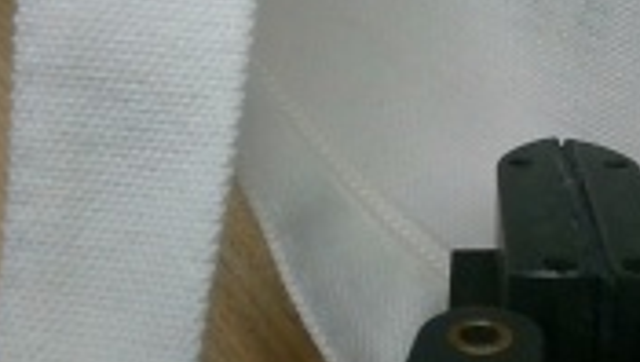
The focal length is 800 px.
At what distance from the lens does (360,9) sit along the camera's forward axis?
14.4 cm

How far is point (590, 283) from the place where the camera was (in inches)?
3.03

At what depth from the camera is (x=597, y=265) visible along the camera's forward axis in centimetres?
7.9

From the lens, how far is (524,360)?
0.068 metres

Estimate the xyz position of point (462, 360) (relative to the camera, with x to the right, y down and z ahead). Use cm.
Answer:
(1.3, 1.6, 6.9)

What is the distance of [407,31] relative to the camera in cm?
14.0

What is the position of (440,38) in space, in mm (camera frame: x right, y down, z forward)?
(21, -25, 137)

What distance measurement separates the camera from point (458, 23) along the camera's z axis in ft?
0.445

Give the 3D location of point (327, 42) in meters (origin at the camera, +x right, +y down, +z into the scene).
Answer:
(0.002, -0.025, 0.146)

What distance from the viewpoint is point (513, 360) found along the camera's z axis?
6.8 centimetres

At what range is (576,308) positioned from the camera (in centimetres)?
7.8

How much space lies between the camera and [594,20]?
12.3cm
